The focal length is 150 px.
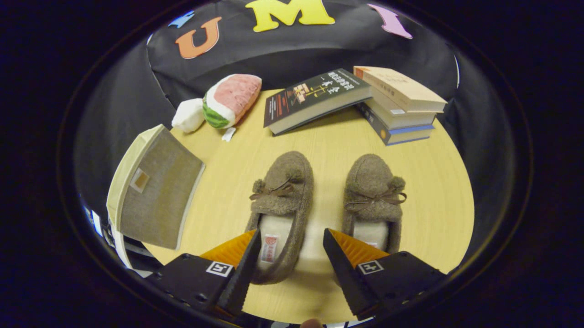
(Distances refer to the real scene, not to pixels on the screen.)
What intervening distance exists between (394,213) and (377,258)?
3.70 inches

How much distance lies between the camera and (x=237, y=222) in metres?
0.224

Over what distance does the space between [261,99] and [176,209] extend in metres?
0.500

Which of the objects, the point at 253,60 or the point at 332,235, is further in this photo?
the point at 253,60

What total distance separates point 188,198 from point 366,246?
364mm

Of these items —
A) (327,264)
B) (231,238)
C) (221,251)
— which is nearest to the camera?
(221,251)

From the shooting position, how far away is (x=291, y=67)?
0.490 metres

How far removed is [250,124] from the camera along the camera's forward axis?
400 mm

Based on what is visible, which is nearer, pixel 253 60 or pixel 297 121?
pixel 297 121

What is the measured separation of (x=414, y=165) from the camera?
235 mm

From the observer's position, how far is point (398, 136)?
261 mm

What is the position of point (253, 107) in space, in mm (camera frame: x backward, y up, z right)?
(-466, 241, -151)

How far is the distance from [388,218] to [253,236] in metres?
0.153

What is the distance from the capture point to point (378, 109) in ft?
0.886

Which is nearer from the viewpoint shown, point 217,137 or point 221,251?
point 221,251

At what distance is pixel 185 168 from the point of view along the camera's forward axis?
0.899 ft

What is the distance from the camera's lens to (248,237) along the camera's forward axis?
0.391 ft

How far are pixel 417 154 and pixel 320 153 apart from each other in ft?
0.770

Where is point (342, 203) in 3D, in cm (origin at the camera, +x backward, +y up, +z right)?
(-21.7, -6.7, 7.3)

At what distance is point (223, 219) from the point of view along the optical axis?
0.231m

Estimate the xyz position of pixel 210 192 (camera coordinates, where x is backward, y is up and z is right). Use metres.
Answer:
(-0.274, -0.064, -0.184)

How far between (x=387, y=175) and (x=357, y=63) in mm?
584

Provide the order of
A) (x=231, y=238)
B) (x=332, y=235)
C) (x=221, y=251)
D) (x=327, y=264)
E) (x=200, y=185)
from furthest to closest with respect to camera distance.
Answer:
(x=200, y=185), (x=231, y=238), (x=327, y=264), (x=332, y=235), (x=221, y=251)
